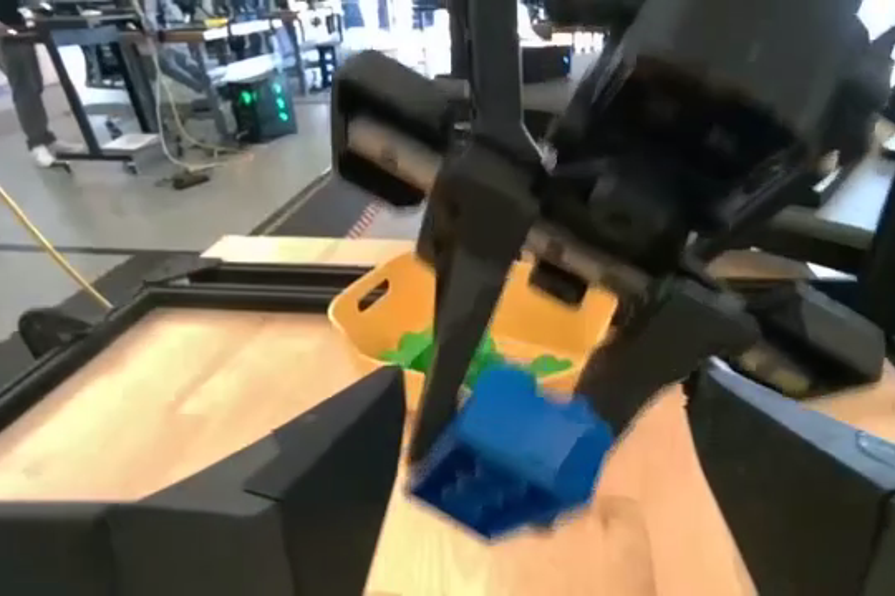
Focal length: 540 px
toward the yellow bin seen at (541, 328), the camera-relative depth direction for the blue two-by-four studded plastic brick seen at (507, 471): farther
Vertical direction in the photo, the blue two-by-four studded plastic brick seen at (507, 471) to the yellow bin seen at (541, 328): up.
